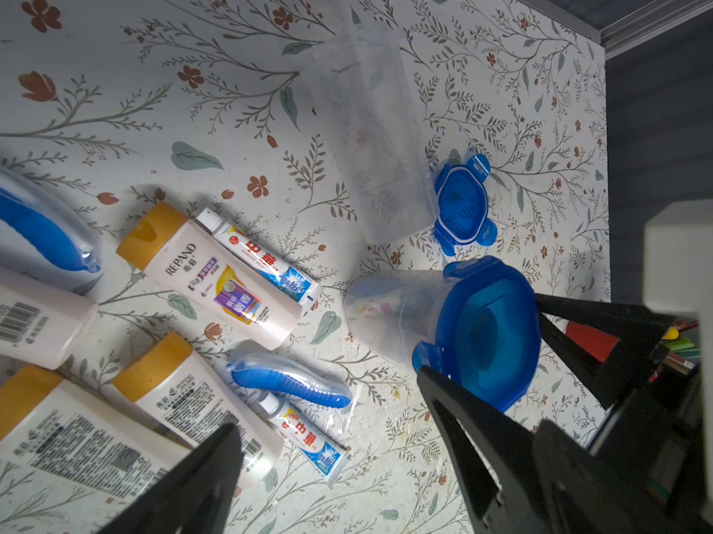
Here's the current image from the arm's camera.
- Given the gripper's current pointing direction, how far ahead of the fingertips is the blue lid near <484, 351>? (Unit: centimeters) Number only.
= 7.0
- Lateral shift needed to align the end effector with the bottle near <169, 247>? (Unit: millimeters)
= left 135
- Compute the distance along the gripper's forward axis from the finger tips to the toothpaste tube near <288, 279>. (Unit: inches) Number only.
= 5.9
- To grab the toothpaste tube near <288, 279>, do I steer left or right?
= left
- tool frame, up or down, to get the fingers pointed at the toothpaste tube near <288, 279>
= down
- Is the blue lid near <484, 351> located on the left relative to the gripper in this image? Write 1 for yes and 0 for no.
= 0
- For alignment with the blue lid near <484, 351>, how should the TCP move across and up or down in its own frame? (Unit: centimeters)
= right 5.8, down 3.0
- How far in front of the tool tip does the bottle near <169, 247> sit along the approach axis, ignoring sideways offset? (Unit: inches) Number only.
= 4.4
